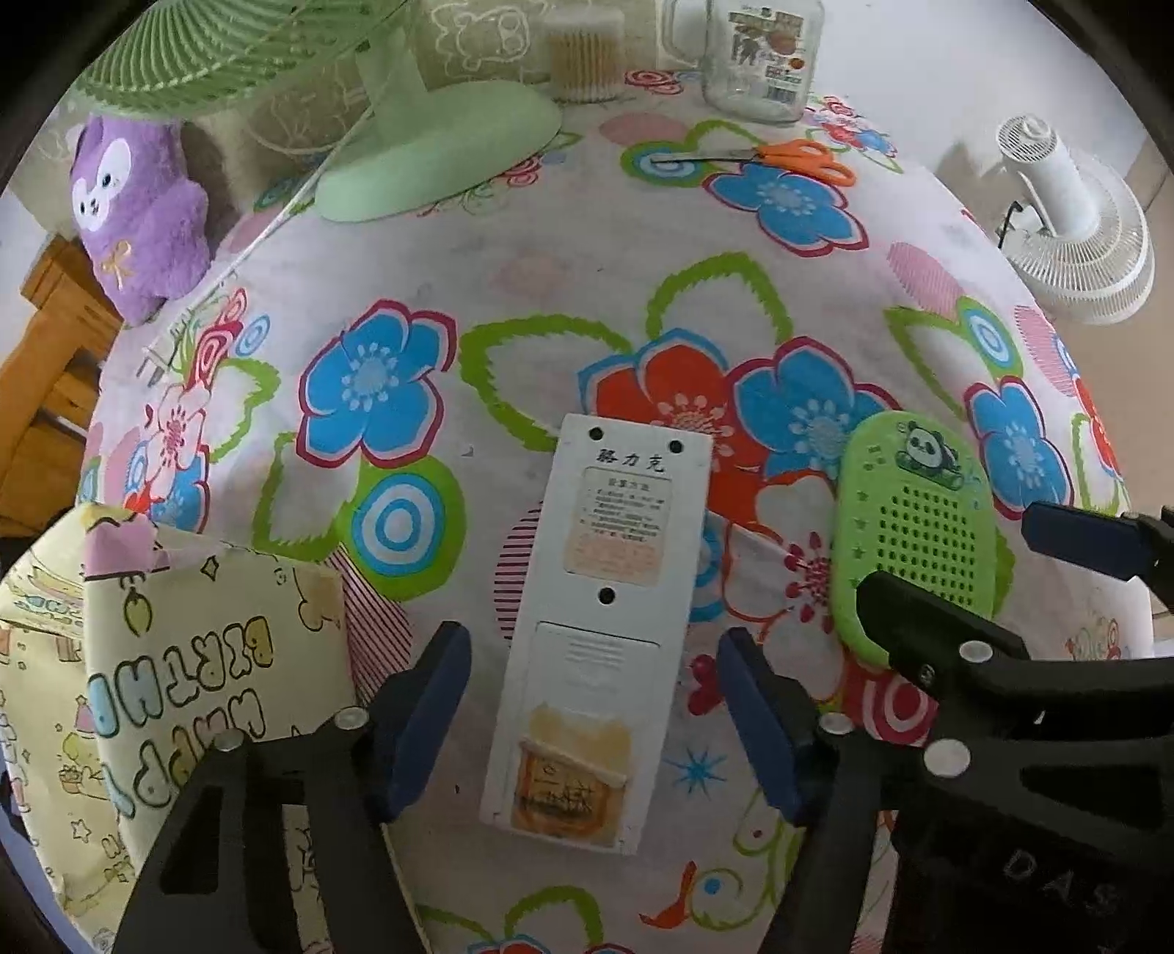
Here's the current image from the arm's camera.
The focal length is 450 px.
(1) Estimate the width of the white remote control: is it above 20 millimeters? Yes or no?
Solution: Yes.
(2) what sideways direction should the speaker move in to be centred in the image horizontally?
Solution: Left.
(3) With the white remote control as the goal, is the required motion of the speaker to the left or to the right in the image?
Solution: Left.
